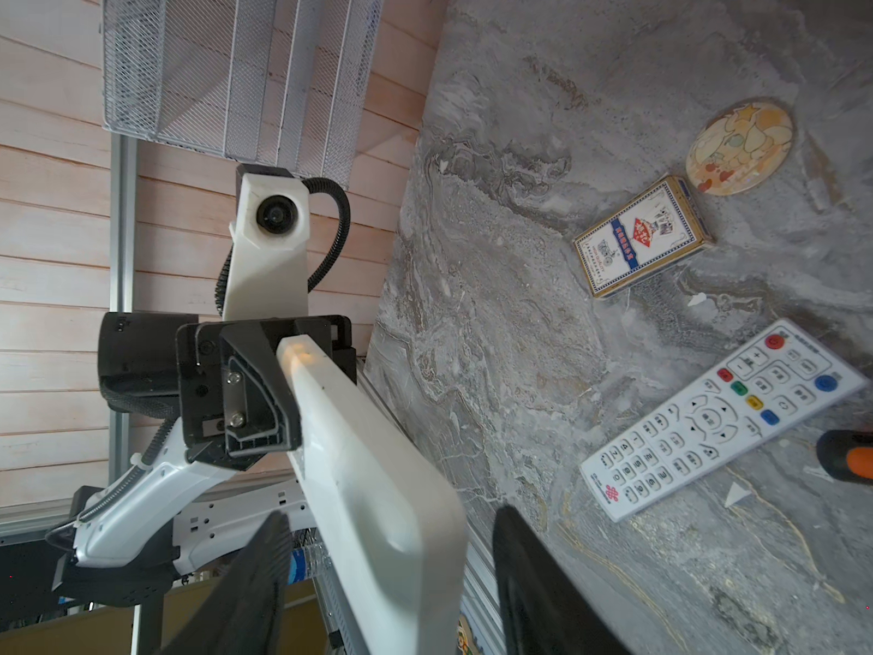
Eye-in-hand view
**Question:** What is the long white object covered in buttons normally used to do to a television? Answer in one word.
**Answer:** Control

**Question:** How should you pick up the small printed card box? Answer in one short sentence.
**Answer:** Grip it gently across its narrow sides so the thin card isn't crushed.

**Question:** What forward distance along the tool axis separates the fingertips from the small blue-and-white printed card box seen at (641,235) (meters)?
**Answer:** roughly 0.234 metres

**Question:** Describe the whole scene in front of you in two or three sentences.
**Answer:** A grey marbled surface holds a white remote control, a small printed card box, a round yellowish patterned disc and part of a black-and-orange object at the right edge. A white and black robot arm is on the left, in front of a pale wood-plank wall with a metal mesh basket or rack at the top. Dark gripper fingers show at the bottom of the view.

